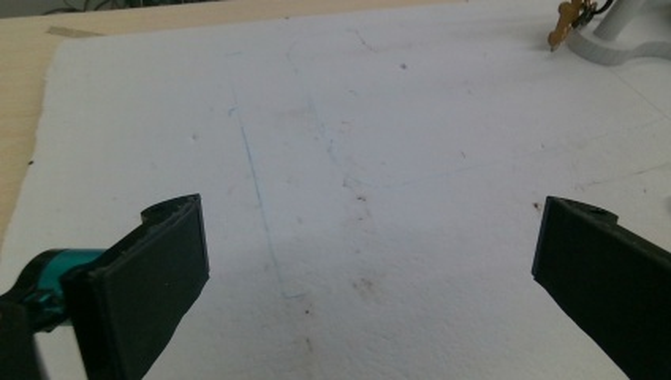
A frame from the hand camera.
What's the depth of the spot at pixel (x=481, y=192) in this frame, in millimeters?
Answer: 226 mm, roughly.
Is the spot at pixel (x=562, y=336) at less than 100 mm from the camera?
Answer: no
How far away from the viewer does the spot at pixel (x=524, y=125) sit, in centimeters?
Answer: Approximately 26.5 cm.
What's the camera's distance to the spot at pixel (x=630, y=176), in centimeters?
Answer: The spot at pixel (x=630, y=176) sits about 24.4 cm away.
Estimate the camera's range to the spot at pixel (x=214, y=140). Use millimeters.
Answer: It's about 234 mm away.
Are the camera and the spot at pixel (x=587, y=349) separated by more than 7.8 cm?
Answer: yes
